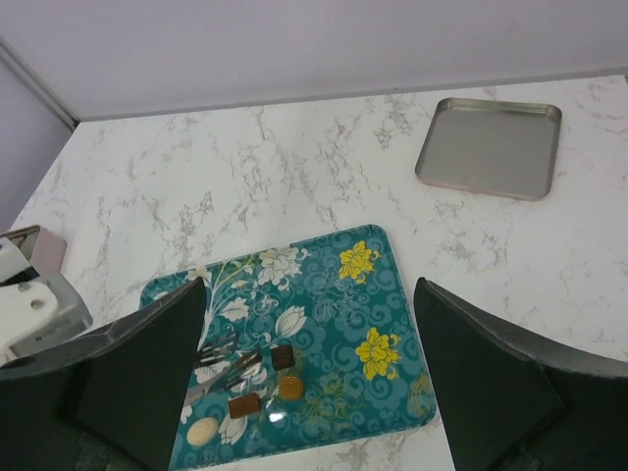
Is the teal tray at pixel (326, 294) beyond where the jaws end up after a 40 centimeters advance along their pointing direction?

No

State the lateral offset of the caramel round at pixel (290, 385) with respect to the gripper tips. (in cm) Answer in a sentence.

Centering the tool tip on the caramel round at pixel (290, 385) calls for a sideways translation of 2.3 centimeters to the left.

Where does the teal tray at pixel (326, 294) sit, left or right, with respect to the gripper? Answer in a sentence.

With respect to the fingers, the teal tray at pixel (326, 294) is located on the right.

Tell me the along-axis distance from the gripper's tips to the caramel round at pixel (290, 385). (in cm) Answer in a sentence.

Counting only the direction the gripper points, the caramel round at pixel (290, 385) is ahead of the jaw tips by 7.7 centimeters.

